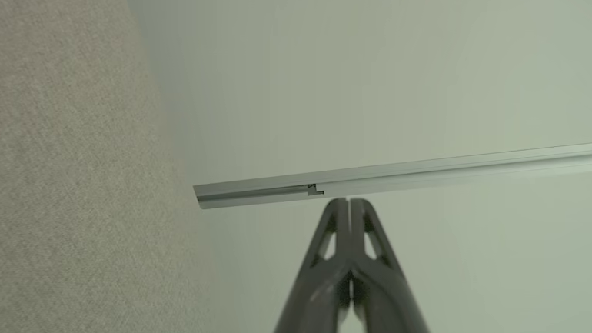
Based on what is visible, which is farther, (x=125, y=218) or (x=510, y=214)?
(x=510, y=214)

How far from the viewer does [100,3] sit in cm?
29.4

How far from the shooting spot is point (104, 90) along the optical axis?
0.285 meters

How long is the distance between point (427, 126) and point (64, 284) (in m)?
0.461

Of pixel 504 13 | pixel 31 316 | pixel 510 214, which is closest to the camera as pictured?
pixel 31 316

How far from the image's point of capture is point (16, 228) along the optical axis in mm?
201

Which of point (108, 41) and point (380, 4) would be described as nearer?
point (108, 41)

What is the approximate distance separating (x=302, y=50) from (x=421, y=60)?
0.526 feet

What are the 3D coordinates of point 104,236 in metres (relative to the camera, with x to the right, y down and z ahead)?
(-0.122, 0.045, 0.265)

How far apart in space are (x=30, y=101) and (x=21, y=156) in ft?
0.102

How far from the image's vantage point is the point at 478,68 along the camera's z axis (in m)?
0.479

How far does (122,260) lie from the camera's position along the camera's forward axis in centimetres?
28.3

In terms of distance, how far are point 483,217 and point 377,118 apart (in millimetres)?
271

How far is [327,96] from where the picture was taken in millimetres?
534

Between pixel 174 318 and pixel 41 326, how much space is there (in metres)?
0.151

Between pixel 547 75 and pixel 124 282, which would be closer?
pixel 124 282

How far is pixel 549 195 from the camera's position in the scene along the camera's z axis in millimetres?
576

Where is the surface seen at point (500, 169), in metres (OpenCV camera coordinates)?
(0.328, 0.006, 0.569)

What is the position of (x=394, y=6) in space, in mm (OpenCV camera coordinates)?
(123, -202, 458)

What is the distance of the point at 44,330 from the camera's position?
21.2cm

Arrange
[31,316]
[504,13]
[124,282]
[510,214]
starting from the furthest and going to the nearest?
[510,214] > [504,13] > [124,282] > [31,316]

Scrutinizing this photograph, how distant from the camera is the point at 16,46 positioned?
0.697ft

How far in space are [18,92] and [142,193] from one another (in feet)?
0.412
